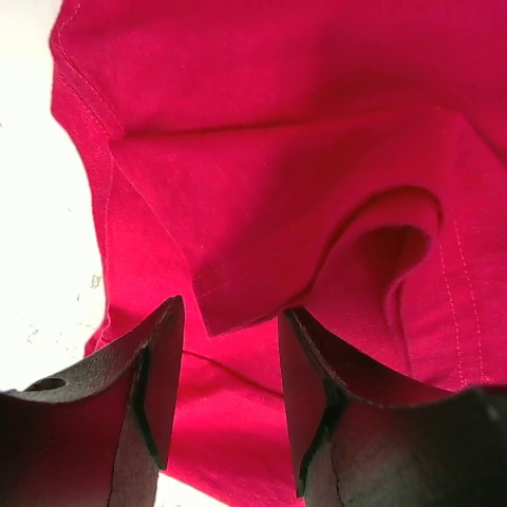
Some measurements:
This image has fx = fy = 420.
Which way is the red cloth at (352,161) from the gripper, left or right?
right
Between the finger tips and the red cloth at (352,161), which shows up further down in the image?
the finger tips
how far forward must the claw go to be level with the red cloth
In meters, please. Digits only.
0.015
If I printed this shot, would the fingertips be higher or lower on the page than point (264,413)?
higher
